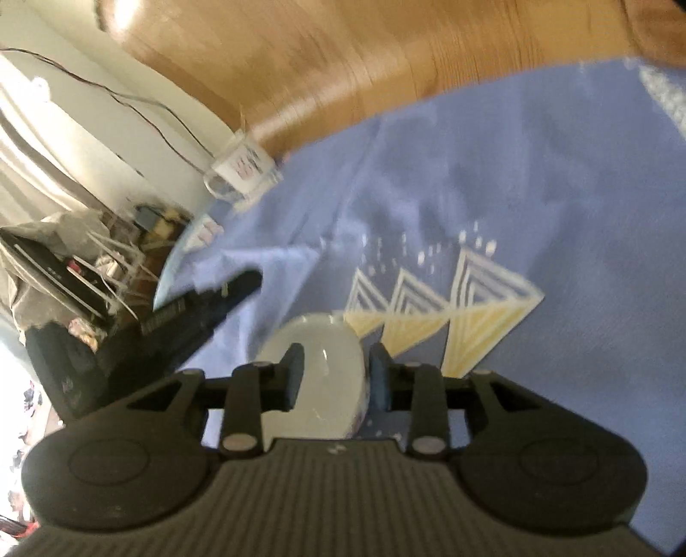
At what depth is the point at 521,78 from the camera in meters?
0.247

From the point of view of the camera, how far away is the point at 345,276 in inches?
9.78

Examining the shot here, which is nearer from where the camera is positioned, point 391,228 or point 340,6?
point 391,228

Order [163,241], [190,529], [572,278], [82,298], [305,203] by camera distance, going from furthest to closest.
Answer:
[163,241] > [82,298] > [305,203] > [572,278] > [190,529]

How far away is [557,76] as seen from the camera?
0.213 m

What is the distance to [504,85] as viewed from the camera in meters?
0.259

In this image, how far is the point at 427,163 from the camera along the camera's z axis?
0.265 meters

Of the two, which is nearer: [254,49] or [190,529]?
[190,529]

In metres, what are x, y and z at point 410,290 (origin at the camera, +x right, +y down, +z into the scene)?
(0.051, 0.010, 0.205)

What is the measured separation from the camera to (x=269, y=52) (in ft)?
1.351

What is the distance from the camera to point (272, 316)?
10.98 inches

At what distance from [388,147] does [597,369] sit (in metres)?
0.294

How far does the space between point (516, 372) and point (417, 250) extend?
11.3cm

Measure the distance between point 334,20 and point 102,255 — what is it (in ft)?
2.215

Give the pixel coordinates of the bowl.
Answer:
(317, 373)

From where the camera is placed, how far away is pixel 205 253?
1.626 feet

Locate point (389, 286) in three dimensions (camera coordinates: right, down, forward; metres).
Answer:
(0.040, 0.008, 0.216)

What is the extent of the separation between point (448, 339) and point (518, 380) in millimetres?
48
